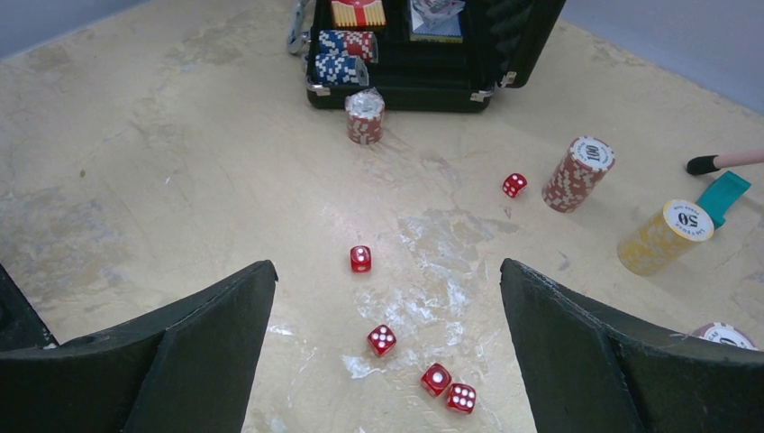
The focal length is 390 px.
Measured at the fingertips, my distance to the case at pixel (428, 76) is 14.7 inches.
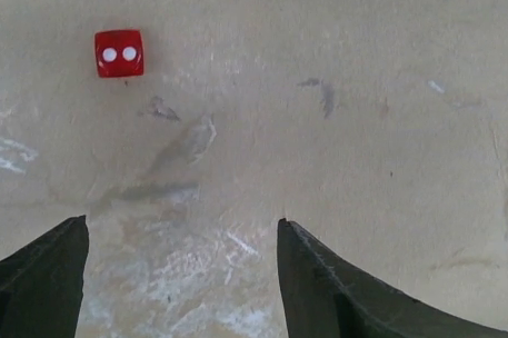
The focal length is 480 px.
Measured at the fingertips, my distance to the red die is 2.8 inches.
